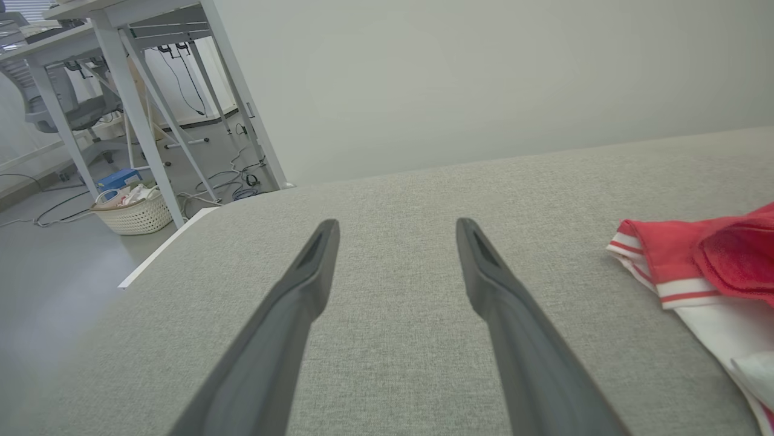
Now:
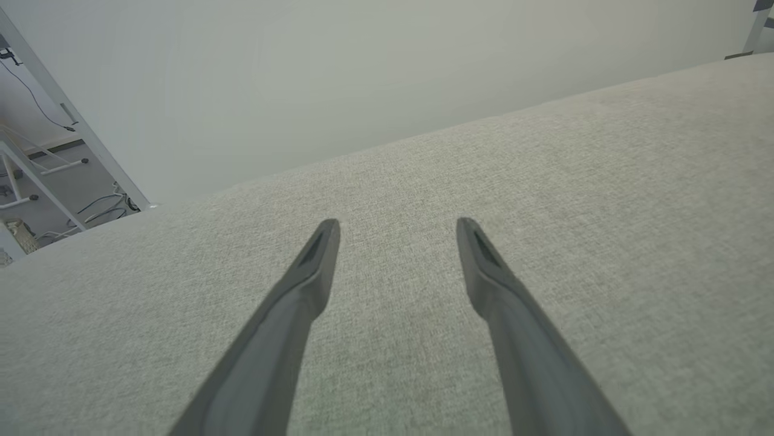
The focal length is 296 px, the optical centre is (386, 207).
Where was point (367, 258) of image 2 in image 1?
[480, 226]
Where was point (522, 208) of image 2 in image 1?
[576, 213]
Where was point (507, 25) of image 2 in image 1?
[593, 75]
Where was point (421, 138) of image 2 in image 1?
[511, 161]
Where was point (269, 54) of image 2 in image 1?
[399, 85]
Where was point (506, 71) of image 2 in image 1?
[587, 111]
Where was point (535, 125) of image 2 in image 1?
[599, 162]
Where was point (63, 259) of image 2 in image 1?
[275, 207]
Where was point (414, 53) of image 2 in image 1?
[510, 92]
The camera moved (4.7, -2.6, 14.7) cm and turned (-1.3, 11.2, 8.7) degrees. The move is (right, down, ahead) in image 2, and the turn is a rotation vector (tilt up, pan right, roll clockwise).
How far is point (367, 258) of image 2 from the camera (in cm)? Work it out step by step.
Same point in image 1: (480, 226)
Lens distortion: small
Without the rotation = (480, 226) rotated by (1.3, -11.2, -8.7) degrees = (421, 209)
Shift in x = 421 - 367 = 54 px
Pixels from centre = 421 - 386 = 35 px
Depth = (focal length × move right - pixels from centre × move ahead) / shift = (296 × 4.7 - 35 × 14.7) / 54 = (1391.2 - 514.5) / 54 = 876.7 / 54 = 16.2 cm
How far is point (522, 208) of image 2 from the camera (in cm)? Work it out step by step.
Same point in image 1: (576, 213)
Lens distortion: small
Without the rotation = (576, 213) rotated by (1.3, -11.2, -8.7) degrees = (501, 184)
Shift in y = 184 - 208 = -24 px
Pixels from centre = 184 - 207 = -23 px
Depth = (focal length × move down - pixels from centre × move ahead) / shift = (296 × (-2.6) - (-23) × 14.7) / (-24) = (-769.6 - (-338.1)) / (-24) = -431.5 / (-24) = 18.0 cm
